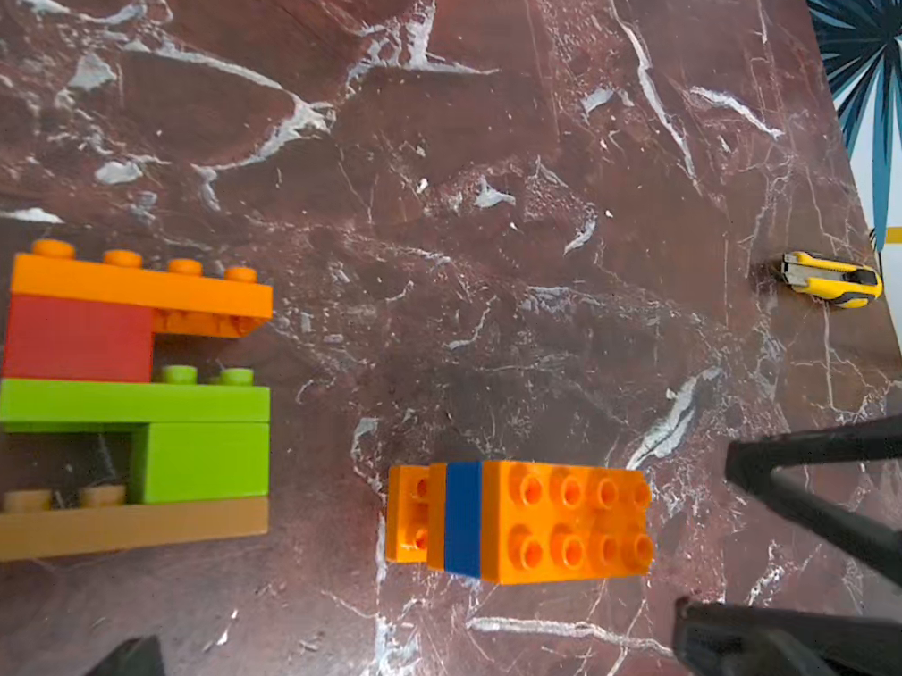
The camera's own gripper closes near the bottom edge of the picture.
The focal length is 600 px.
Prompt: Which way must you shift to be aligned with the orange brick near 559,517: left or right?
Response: Right.

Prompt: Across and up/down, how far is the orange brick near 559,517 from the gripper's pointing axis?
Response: 33 mm to the right, 44 mm down.

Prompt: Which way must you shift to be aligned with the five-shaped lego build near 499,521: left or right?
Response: Right.

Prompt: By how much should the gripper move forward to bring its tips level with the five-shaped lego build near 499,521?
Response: 66 mm.

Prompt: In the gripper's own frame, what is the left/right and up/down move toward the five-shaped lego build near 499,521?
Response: 13 mm to the right, 36 mm down.

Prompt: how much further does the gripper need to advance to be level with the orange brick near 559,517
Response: 75 mm.

